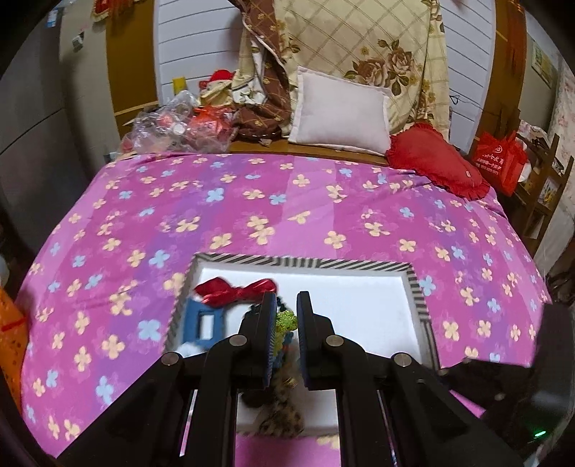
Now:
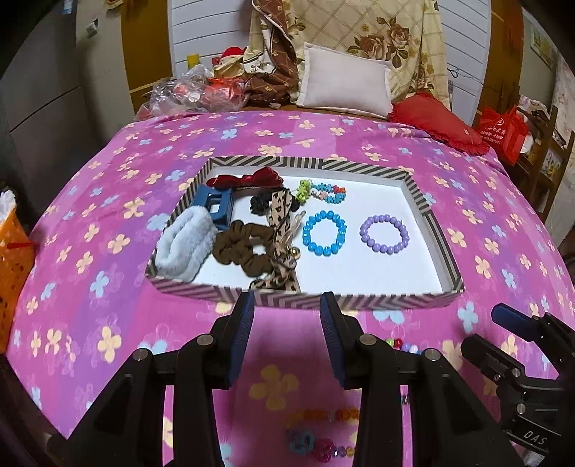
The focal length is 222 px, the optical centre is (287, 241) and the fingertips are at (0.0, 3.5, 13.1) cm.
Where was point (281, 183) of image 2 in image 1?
[275, 292]
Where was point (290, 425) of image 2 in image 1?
out of view
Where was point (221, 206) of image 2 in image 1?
[215, 331]
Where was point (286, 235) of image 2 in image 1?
[284, 367]
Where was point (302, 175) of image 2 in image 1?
[297, 273]
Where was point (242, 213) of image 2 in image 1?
[237, 329]
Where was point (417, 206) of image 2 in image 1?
[417, 309]
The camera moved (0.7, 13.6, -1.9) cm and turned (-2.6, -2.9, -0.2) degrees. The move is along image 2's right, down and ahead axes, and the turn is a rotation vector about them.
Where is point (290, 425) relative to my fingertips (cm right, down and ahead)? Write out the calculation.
In image 1: out of view, so can't triangulate
Depth by eye ≈ 13.2 cm
Right of the camera ≈ 0.2 cm
Down from the camera ≈ 14.8 cm
Offset = (right, down, depth) − fingertips = (0.2, 14.8, 13.2) − (0.0, 3.5, 13.1) = (0.2, 11.3, 0.1) cm
Between the fingers? no
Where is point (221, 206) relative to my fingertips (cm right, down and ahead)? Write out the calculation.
In image 1: (215, 331)
Lens distortion: too large to triangulate
Depth by eye ≈ 25.9 cm
Right of the camera ≈ -8.1 cm
Down from the camera ≈ -4.3 cm
Offset = (right, down, depth) − fingertips = (-8.1, -4.3, 25.9) − (0.0, 3.5, 13.1) = (-8.1, -7.8, 12.8) cm
Between the fingers? no
